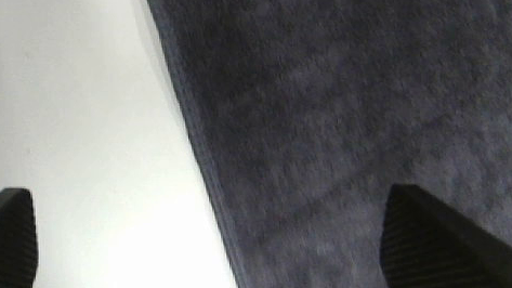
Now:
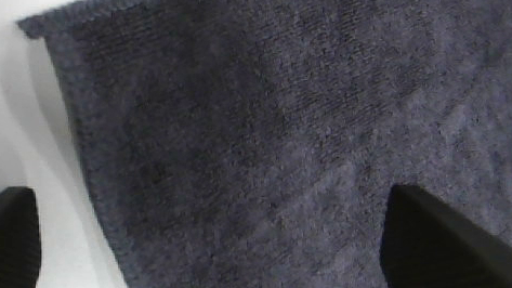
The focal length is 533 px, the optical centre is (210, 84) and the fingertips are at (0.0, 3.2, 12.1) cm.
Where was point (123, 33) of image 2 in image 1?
out of view
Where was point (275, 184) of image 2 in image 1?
out of view
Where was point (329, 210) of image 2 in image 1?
[325, 8]
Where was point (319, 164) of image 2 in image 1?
out of view
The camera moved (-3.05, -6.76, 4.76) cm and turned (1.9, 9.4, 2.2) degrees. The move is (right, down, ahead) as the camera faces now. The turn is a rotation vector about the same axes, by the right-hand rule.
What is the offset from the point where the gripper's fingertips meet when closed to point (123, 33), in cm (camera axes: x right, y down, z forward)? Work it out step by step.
In image 1: out of view, so can't triangulate
Depth by eye ≈ 13.5 cm
Right of the camera = (x - centre x) * depth / focal length = (123 - 210) * 13.5 / 533 = -2.2 cm
Down from the camera = (y - centre y) * depth / focal length = (33 - 84) * 13.5 / 533 = -1.3 cm
From the fingertips = (right, down, depth) - fingertips = (-2.2, -1.3, 13.5) - (0.0, 3.2, 12.1) = (-2.2, -4.5, 1.4) cm
Would the fingertips close on that exact spot? no
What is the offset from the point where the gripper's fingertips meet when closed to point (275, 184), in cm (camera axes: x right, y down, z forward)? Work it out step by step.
In image 1: out of view, so can't triangulate
Depth by eye ≈ 16.7 cm
Right of the camera = (x - centre x) * depth / focal length = (275 - 210) * 16.7 / 533 = 2.0 cm
Down from the camera = (y - centre y) * depth / focal length = (184 - 84) * 16.7 / 533 = 3.1 cm
From the fingertips = (right, down, depth) - fingertips = (2.0, 3.1, 16.7) - (0.0, 3.2, 12.1) = (2.0, -0.1, 4.6) cm
Would the fingertips close on that exact spot? no
